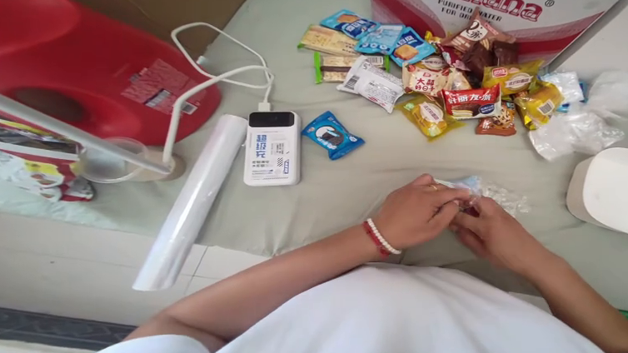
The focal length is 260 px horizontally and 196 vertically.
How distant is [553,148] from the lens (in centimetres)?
31.2

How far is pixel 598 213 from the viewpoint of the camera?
0.261 meters

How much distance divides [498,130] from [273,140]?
0.355m

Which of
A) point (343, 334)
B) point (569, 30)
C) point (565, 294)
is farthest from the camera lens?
point (569, 30)

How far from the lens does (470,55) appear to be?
1.105 feet

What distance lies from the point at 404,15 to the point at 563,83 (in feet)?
1.036

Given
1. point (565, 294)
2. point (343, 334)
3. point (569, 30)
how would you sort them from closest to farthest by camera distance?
point (343, 334) → point (565, 294) → point (569, 30)

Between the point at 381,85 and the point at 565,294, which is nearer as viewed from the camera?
the point at 565,294

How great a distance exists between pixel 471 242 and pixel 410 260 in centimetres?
10.4

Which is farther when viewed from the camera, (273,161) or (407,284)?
(273,161)

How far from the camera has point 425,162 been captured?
39.8 centimetres

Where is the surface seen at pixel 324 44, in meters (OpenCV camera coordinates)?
(0.018, -0.291, 0.460)

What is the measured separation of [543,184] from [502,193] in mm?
88

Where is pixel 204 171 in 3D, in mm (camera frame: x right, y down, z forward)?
(-136, -10, 449)

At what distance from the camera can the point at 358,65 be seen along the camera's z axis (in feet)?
1.355

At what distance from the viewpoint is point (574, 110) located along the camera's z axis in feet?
1.087

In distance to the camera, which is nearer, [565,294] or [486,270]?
[565,294]

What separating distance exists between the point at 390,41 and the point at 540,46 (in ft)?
0.814

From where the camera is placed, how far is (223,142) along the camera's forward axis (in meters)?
0.453

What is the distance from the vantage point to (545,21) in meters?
0.275

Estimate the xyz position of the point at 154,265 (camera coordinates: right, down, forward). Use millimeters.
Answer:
(-182, 147, 444)

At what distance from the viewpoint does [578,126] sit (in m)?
0.319

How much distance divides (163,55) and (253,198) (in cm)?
25.2
